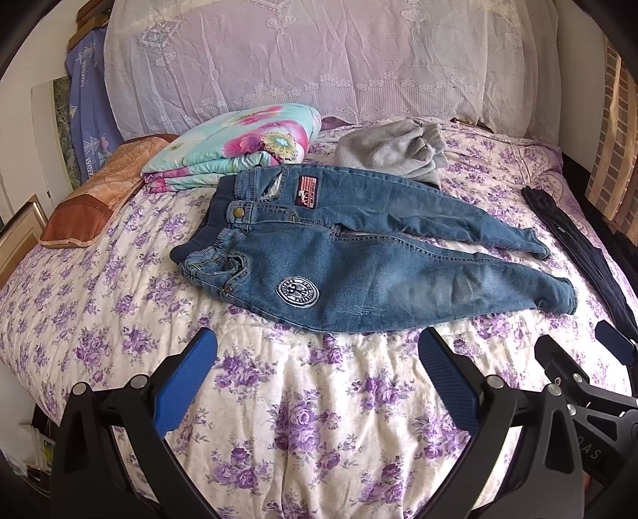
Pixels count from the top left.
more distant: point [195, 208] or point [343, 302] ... point [195, 208]
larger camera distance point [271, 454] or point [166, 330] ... point [166, 330]
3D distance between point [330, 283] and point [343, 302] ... 3.8 centimetres
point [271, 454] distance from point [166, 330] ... 19.5 centimetres
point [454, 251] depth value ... 34.8 centimetres
